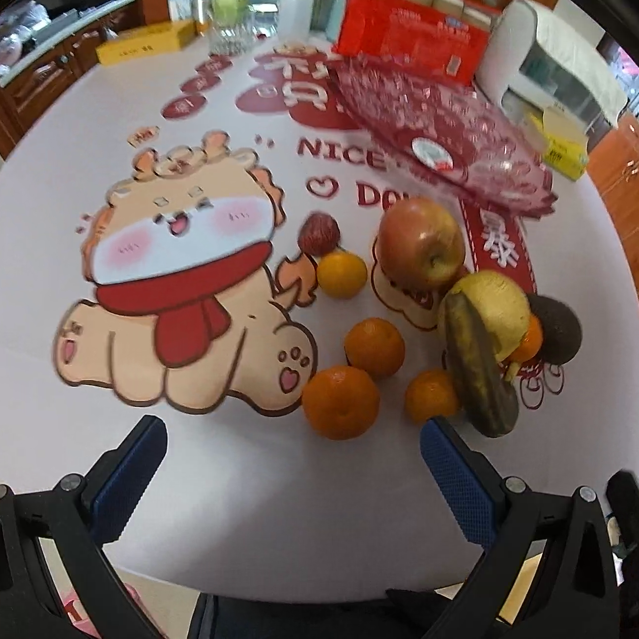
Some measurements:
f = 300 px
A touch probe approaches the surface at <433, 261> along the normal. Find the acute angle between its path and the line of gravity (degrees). 57
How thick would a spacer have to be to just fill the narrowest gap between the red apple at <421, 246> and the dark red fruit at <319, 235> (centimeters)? 2.6
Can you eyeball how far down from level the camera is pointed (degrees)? 69
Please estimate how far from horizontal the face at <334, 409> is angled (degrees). 18
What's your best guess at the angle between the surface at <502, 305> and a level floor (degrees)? 20
